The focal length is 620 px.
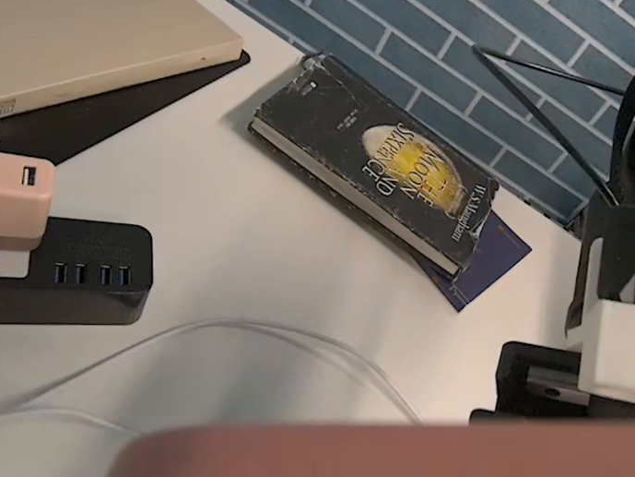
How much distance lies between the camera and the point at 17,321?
15.65 inches

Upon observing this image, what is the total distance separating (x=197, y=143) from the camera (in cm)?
52.7

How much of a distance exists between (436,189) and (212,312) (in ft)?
0.723

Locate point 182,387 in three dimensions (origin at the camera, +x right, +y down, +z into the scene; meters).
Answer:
(-0.071, 0.078, 0.411)

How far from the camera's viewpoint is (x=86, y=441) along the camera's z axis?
37.9cm

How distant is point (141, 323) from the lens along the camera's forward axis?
1.398 feet

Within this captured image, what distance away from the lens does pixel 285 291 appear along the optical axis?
0.475m

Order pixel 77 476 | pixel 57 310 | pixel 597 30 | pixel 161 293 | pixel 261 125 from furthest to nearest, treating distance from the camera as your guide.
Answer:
pixel 597 30, pixel 261 125, pixel 161 293, pixel 57 310, pixel 77 476

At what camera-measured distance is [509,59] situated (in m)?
0.631

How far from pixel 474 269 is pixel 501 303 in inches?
1.50

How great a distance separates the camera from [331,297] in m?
0.485

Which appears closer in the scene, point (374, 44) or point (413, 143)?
point (413, 143)

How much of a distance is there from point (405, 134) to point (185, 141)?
19.6cm

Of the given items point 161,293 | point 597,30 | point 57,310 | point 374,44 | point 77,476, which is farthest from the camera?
point 374,44

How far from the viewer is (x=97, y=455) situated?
0.377m

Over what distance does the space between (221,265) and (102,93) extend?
16.0cm

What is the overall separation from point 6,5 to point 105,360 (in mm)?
267

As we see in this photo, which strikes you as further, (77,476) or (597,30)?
(597,30)

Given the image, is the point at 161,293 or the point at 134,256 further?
the point at 161,293

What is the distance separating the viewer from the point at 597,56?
0.601 m

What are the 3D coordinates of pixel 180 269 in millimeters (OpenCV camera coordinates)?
(-82, 17, 454)

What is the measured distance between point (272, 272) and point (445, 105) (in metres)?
0.331

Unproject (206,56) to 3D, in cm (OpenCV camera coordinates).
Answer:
(-8.8, -14.8, 56.8)
